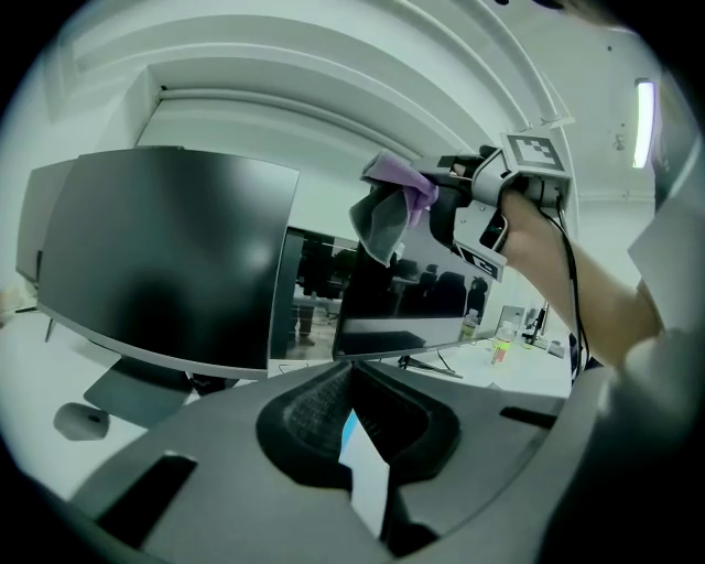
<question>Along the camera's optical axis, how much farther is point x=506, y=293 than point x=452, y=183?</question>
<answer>137.7 cm</answer>
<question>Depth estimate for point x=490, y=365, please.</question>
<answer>58.9 cm</answer>
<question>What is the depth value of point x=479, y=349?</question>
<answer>76.8 cm</answer>
